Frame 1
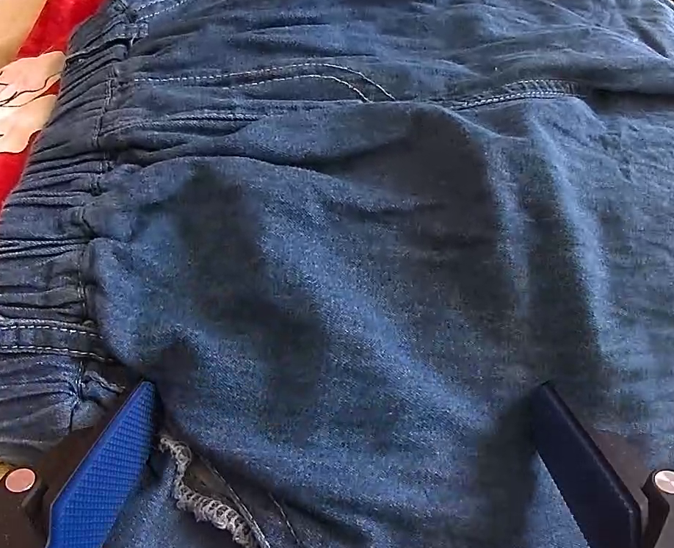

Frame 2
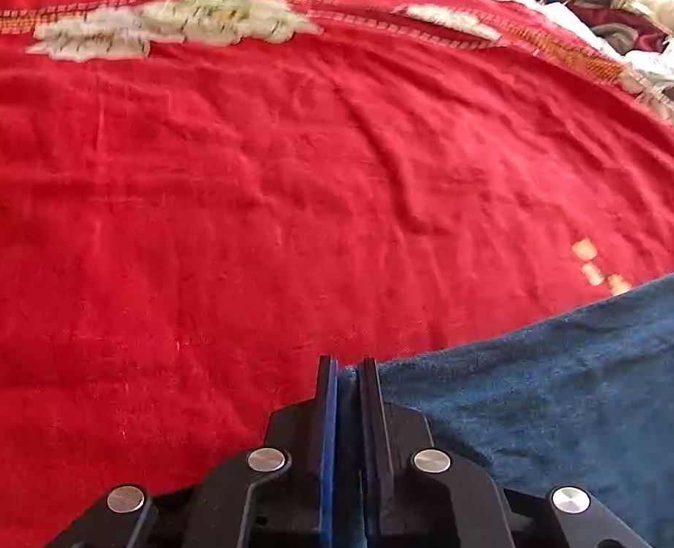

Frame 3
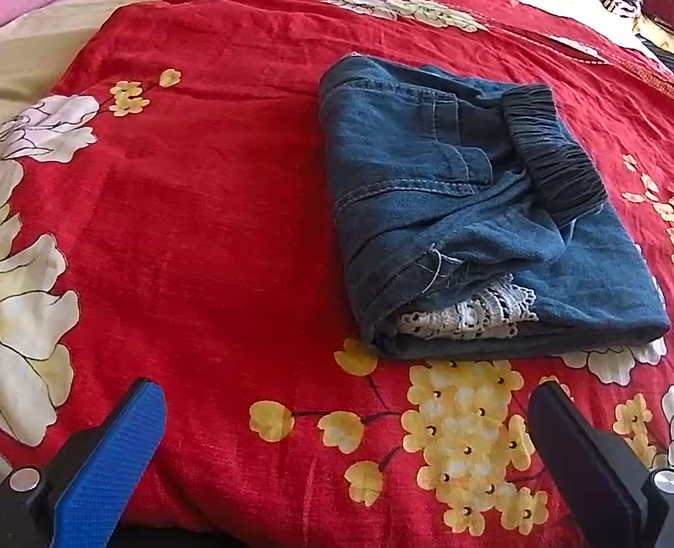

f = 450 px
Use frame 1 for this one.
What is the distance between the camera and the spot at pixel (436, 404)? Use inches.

3.9 in.

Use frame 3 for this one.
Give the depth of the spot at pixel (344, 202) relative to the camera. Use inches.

7.7 in.

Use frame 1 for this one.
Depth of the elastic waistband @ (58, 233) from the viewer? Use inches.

4.4 in.

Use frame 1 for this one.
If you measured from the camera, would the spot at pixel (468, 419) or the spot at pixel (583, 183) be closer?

The spot at pixel (468, 419).

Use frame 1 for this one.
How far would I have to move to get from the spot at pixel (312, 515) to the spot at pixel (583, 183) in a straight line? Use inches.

4.9 in.

